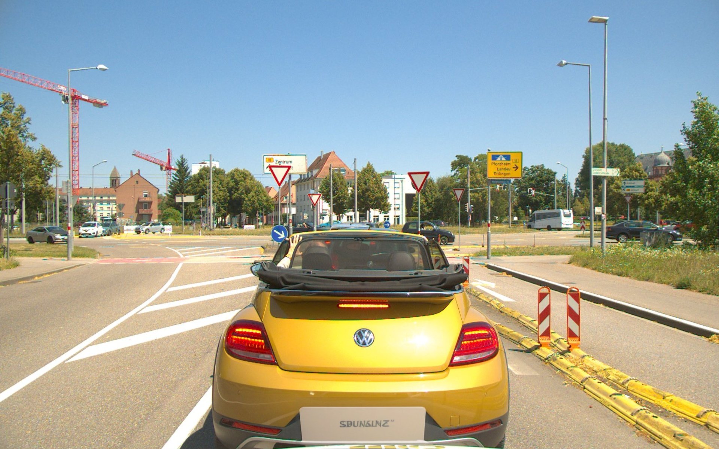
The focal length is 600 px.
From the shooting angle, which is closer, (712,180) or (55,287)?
(55,287)

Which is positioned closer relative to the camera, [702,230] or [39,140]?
[702,230]

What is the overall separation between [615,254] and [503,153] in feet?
24.7

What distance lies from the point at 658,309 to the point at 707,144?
1673 centimetres

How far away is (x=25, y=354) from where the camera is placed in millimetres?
7327

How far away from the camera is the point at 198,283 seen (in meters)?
15.5

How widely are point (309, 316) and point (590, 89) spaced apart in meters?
32.9

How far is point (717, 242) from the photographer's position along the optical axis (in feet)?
76.5

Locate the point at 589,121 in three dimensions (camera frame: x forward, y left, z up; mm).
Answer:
(32899, -12218, 5171)

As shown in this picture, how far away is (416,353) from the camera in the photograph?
10.7 ft

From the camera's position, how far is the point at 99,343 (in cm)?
786

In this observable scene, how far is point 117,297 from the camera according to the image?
42.9ft

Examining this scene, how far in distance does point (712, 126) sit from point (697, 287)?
1388cm

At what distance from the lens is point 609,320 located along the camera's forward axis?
989 cm

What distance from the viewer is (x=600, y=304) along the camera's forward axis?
11.7m

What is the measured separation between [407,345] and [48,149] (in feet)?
122

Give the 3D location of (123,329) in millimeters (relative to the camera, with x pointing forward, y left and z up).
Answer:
(8990, 3605, -1538)

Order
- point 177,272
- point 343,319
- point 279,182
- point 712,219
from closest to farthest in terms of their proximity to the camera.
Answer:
point 343,319
point 177,272
point 279,182
point 712,219

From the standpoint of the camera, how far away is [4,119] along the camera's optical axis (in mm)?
34538

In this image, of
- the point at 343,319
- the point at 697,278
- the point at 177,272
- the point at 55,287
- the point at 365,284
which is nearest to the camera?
the point at 343,319

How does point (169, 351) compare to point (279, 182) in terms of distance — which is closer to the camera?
point (169, 351)

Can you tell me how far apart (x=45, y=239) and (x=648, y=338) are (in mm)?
48709

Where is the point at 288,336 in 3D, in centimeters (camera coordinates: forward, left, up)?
(333, 42, -61)
